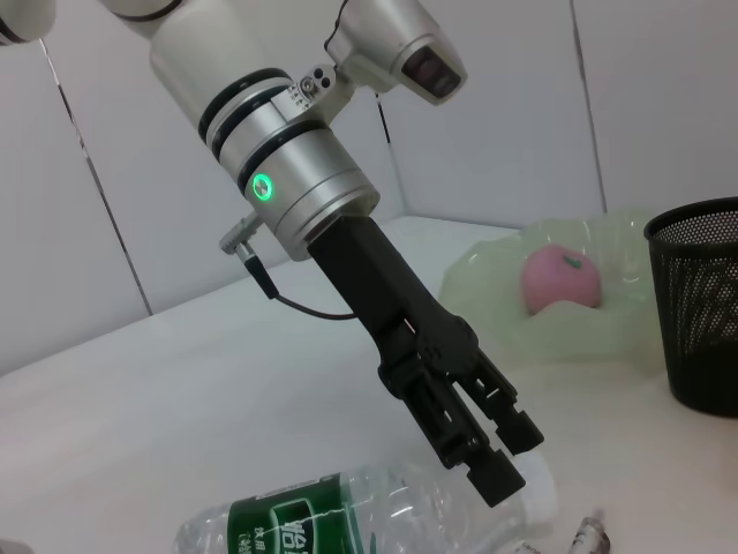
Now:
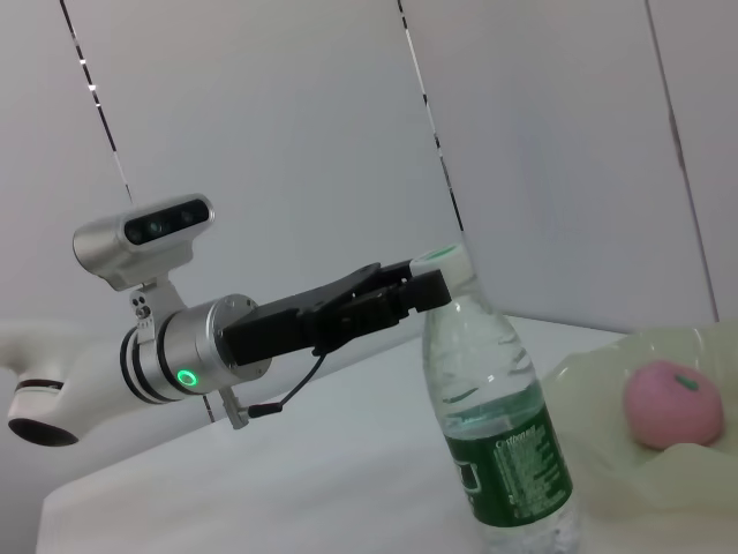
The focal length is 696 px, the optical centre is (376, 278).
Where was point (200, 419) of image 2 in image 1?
[138, 313]
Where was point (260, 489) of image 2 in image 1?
[203, 366]
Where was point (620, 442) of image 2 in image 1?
[517, 313]
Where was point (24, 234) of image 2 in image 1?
out of view
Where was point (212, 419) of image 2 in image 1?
[150, 312]
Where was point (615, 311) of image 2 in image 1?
[522, 210]
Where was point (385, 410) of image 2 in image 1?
[316, 299]
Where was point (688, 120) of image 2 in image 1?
[589, 35]
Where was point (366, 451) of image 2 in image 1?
[299, 332]
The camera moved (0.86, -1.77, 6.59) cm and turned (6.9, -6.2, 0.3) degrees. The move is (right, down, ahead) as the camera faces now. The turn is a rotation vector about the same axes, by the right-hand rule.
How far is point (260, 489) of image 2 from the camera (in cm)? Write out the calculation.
In image 1: (203, 366)
Lens distortion: small
Without the rotation = (203, 366) rotated by (-6.9, 6.2, -0.3) degrees = (279, 451)
Disparity in y = 451 - 489 = -38 px
Pixels from centre = 451 - 278 = 173 px
Depth = (focal length * move down - pixels from centre * move ahead) / disparity = (696 * (-1.77) - 173 * 6.59) / (-38) = (-1231.92 - 1140.07) / (-38) = -2371.99 / (-38) = 62.4 cm
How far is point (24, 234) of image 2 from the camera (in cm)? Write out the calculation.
In image 1: out of view, so can't triangulate
Depth: about 79.6 cm
